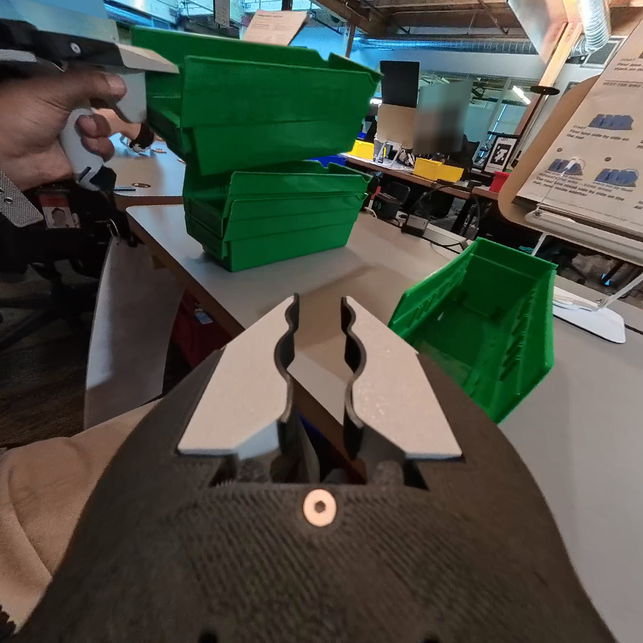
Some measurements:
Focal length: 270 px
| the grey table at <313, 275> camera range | 42.5 cm. |
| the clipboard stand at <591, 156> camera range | 41.1 cm. |
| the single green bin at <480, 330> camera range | 38.6 cm. |
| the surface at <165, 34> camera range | 27.4 cm. |
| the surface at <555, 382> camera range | 32.6 cm. |
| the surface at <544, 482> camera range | 21.6 cm. |
